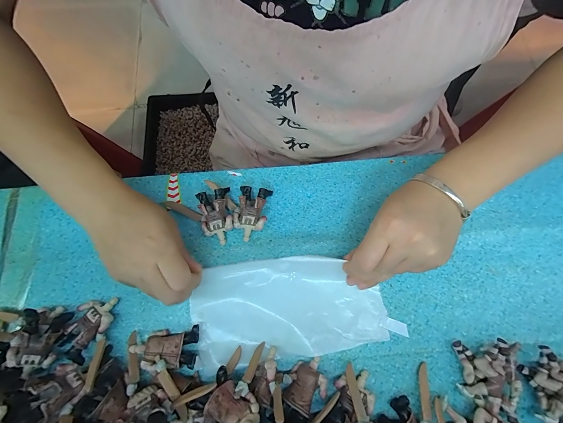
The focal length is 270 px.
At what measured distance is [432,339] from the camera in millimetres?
271

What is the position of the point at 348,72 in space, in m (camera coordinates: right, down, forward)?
(0.050, -0.103, 0.202)

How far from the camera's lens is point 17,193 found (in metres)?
0.32

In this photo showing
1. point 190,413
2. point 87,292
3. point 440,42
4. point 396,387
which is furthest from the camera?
point 87,292

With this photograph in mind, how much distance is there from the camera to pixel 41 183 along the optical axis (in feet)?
0.76

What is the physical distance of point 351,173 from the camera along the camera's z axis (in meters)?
0.32

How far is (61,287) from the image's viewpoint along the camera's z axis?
11.32 inches

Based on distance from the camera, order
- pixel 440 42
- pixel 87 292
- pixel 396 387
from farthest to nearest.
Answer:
pixel 87 292 > pixel 396 387 > pixel 440 42

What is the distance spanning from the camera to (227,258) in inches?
11.71

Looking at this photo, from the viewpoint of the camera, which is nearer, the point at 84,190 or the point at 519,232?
the point at 84,190

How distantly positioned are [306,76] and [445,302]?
0.26 metres

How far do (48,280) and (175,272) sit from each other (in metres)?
0.17

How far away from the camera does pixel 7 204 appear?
310 mm

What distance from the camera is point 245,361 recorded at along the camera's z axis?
0.26m

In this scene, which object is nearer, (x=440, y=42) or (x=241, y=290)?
(x=440, y=42)

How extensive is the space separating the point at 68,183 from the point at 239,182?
16.0cm

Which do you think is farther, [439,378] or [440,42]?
[439,378]

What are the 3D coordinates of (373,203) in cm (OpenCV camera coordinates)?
(10.5, -0.9, 31.2)

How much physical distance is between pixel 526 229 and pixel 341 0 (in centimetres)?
30.3

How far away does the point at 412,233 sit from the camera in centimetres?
21.4

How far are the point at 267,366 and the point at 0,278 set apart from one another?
29.6 cm

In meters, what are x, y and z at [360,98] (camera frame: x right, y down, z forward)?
(0.065, -0.093, 0.226)

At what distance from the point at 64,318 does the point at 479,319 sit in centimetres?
40.9
